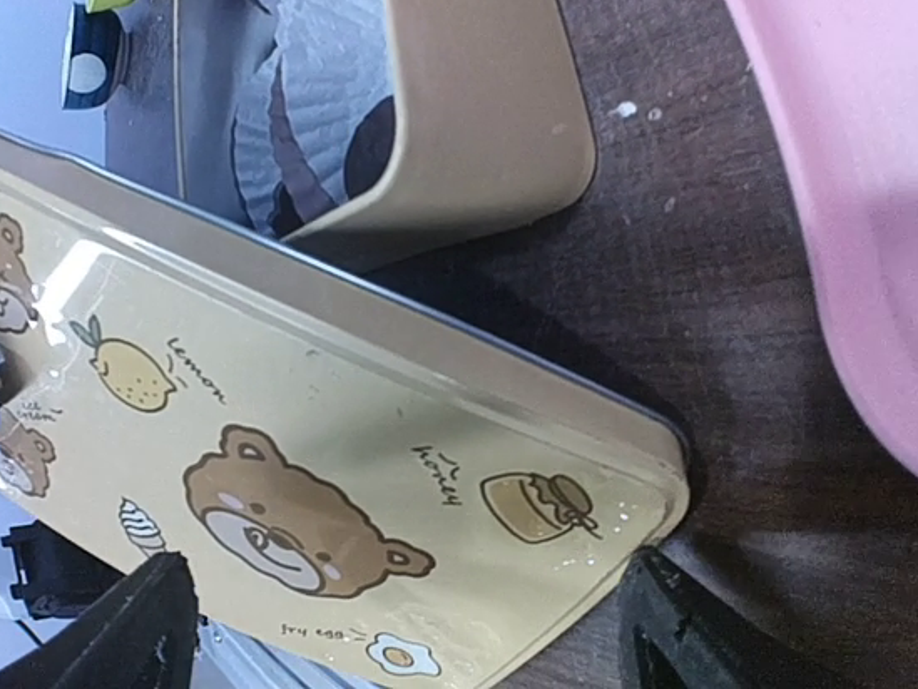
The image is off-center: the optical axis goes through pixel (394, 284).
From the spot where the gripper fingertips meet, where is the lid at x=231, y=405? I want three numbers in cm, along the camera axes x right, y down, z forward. (-3.3, -3.1, 1.2)
